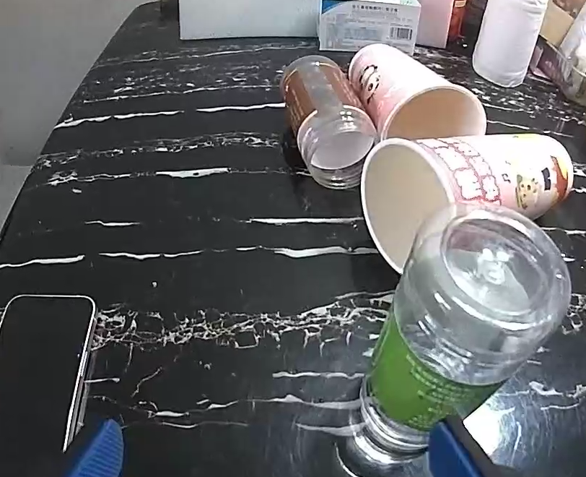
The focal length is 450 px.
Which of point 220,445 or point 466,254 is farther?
point 220,445

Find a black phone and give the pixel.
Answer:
(25, 385)

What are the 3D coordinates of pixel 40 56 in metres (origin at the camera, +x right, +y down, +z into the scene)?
(-0.490, -0.377, 0.723)

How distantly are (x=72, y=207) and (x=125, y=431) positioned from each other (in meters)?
0.196

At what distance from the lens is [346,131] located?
0.313m

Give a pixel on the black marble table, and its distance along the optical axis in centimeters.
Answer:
[211,233], 31.1 centimeters

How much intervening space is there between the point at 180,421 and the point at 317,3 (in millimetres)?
504

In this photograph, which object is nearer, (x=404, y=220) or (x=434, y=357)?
(x=434, y=357)

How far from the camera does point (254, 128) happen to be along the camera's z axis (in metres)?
0.399

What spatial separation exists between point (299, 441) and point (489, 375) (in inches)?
4.70

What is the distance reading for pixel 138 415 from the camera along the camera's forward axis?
222 millimetres

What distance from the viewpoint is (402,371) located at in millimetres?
157

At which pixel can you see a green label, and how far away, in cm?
(425, 380), 14.8 cm

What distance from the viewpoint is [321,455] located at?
21.1cm

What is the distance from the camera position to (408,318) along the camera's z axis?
0.141m

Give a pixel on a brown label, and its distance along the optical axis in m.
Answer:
(298, 100), 0.344 m

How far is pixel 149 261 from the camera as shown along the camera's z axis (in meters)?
0.295

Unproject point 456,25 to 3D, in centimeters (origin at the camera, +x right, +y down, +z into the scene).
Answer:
(22.7, -30.2, 54.0)

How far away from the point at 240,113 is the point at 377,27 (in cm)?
21.9

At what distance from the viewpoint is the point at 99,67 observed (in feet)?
1.649

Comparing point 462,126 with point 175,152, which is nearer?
point 462,126
